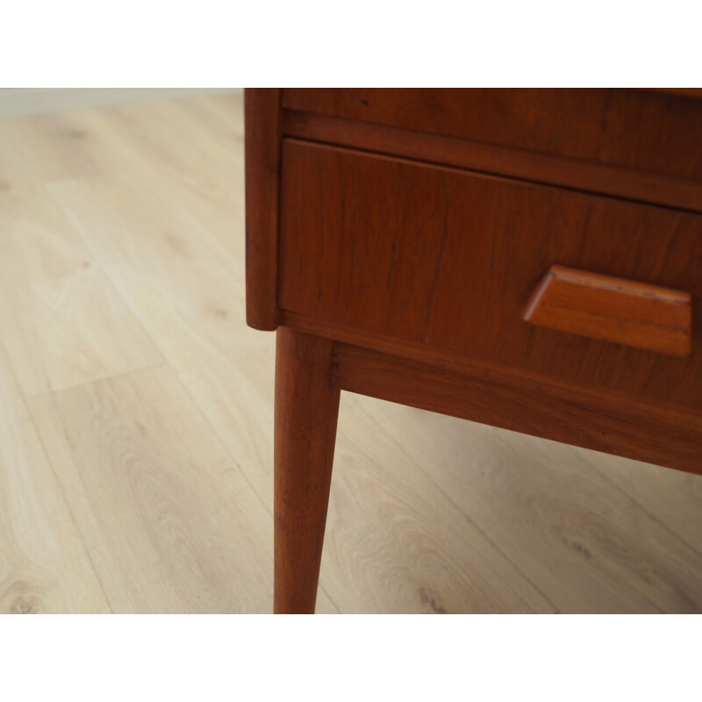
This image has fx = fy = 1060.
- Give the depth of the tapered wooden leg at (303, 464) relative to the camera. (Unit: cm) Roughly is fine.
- ~82 centimetres
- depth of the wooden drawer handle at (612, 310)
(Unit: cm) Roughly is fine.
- ~64 centimetres
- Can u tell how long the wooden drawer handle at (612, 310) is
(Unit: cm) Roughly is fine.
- ~10 centimetres
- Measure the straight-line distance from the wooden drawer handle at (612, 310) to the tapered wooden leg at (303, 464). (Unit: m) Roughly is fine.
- ~0.29 metres
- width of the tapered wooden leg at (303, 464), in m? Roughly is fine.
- ~0.04 metres
